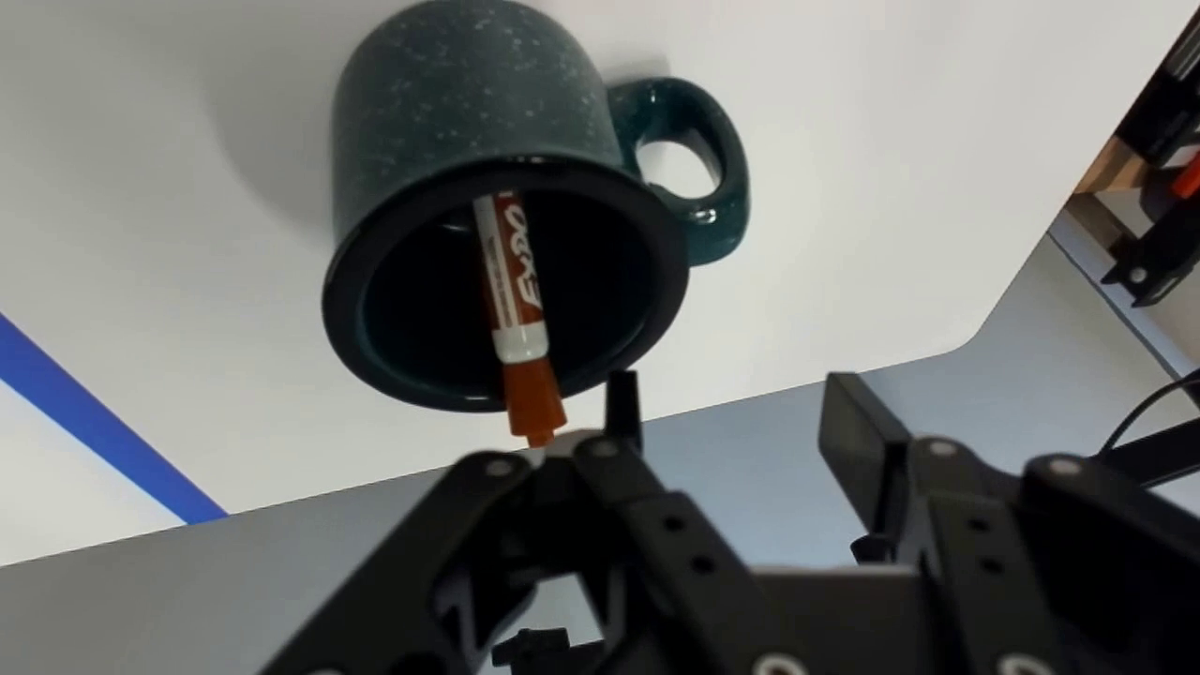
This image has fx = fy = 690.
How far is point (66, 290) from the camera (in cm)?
26.0
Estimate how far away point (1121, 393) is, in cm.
126.9
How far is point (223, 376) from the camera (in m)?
0.317
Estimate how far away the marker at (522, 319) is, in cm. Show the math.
Actual span ≈ 1.6 cm
Endpoints: (492, 325), (543, 315)
Span in pixels = √((543 − 492)² + (325 − 315)²) = 52 px
Depth = focal length × actual span ÷ span in pixels = 690 × 1.6 ÷ 52 = 21.2 cm
